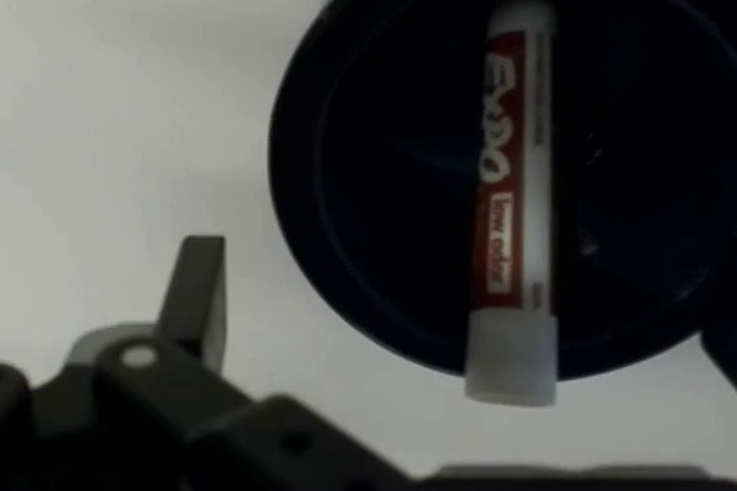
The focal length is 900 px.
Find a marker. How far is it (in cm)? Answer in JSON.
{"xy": [517, 179], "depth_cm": 18.8}
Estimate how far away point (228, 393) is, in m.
0.106
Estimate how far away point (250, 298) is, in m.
0.308
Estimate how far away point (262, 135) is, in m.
0.279
